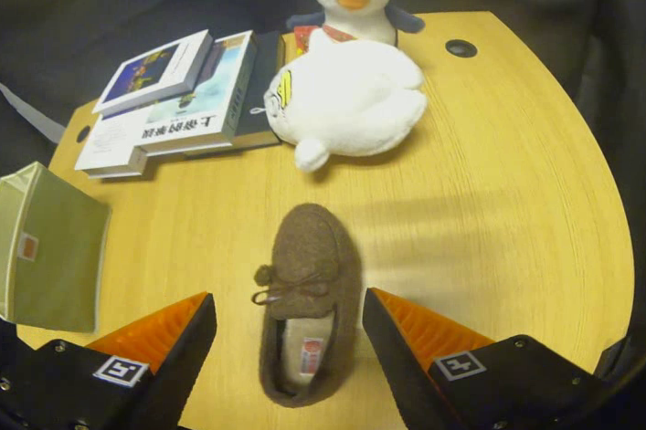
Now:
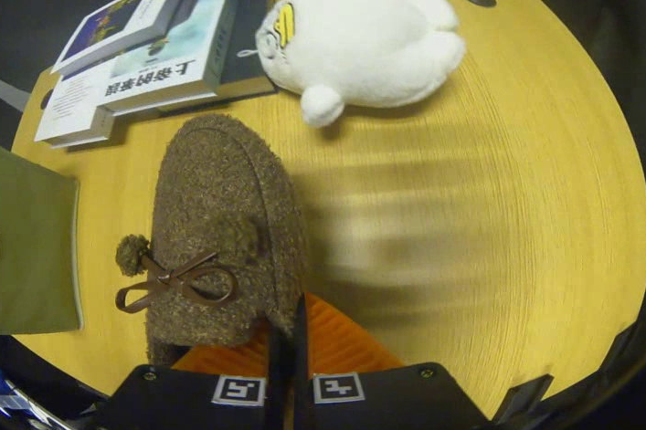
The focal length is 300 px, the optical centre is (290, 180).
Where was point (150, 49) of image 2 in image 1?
[180, 102]
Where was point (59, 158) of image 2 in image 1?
[95, 186]
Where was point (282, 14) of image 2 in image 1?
[283, 80]
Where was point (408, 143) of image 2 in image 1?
[384, 185]
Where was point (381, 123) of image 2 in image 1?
[361, 169]
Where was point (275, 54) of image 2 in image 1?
[277, 113]
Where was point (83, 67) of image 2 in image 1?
[122, 110]
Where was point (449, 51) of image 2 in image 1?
[412, 107]
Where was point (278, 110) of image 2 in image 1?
[281, 158]
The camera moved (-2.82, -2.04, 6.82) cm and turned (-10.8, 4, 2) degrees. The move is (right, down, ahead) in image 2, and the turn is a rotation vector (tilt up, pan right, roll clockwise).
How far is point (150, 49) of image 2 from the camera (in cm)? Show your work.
Same point in image 1: (180, 102)
Lens distortion: too large to triangulate
Estimated depth ≈ 31.1 cm
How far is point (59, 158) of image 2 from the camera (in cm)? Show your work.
Same point in image 1: (95, 186)
Lens distortion: too large to triangulate
Estimated depth ≈ 42.1 cm
